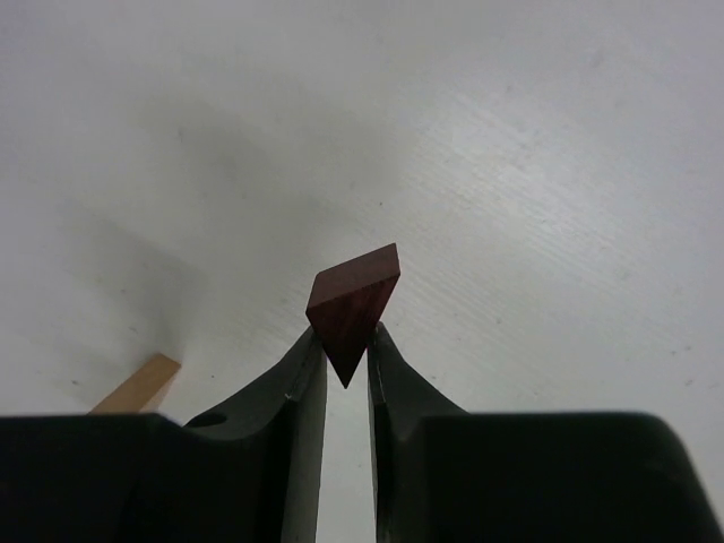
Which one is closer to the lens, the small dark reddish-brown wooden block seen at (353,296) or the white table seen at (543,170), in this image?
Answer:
small dark reddish-brown wooden block
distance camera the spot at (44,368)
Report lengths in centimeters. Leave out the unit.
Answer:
24.0
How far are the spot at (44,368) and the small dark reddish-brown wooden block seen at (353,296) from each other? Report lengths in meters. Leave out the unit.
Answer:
0.209
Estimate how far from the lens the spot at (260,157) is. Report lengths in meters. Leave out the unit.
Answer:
0.205
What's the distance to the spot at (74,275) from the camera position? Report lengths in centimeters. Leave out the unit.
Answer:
22.5
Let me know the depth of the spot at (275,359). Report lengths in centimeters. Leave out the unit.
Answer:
23.2
